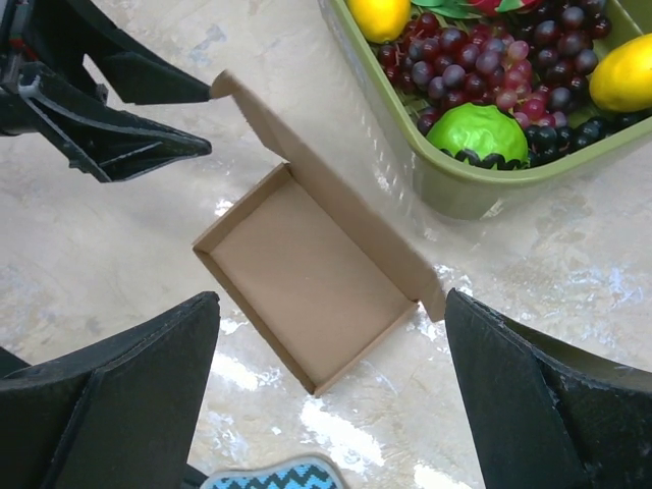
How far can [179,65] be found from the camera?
1.657ft

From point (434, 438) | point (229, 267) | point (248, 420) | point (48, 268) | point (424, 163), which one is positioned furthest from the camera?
point (48, 268)

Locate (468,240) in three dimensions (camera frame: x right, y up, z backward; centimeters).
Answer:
(13.7, 1.0, -41.0)

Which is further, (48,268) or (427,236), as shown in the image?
(48,268)

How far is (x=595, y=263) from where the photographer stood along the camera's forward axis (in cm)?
38.9

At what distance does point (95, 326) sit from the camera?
1.468ft

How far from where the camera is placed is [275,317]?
16.57 inches

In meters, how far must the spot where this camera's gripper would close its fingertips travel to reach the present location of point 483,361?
0.06

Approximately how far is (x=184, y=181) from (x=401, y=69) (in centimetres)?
27.3

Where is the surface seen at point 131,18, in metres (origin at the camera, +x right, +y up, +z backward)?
(-0.272, 0.312, -0.532)

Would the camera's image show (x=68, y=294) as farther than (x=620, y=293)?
Yes

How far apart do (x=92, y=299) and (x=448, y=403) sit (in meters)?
0.40

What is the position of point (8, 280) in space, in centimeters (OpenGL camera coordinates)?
(-39.1, -3.6, -47.5)

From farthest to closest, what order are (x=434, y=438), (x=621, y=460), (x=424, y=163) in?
(x=434, y=438)
(x=424, y=163)
(x=621, y=460)

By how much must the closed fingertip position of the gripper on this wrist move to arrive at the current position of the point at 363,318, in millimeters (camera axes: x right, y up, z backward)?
(31, -51, -259)

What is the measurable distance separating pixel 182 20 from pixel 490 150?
0.45m

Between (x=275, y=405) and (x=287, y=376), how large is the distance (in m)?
0.03

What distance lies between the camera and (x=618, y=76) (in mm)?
319

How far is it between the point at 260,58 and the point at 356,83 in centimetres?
12.6

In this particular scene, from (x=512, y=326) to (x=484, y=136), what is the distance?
0.761ft

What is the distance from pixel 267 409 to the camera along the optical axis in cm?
40.4

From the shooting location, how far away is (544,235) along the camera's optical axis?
15.77 inches

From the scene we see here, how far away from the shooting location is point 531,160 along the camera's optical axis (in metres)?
0.35

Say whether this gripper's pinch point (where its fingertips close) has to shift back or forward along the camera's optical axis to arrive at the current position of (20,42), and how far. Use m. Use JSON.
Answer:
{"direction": "forward", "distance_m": 0.076}

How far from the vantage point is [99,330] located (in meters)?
0.45

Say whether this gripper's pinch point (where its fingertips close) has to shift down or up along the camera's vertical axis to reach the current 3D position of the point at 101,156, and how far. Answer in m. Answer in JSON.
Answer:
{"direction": "up", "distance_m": 0.086}

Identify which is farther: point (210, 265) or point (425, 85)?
point (210, 265)
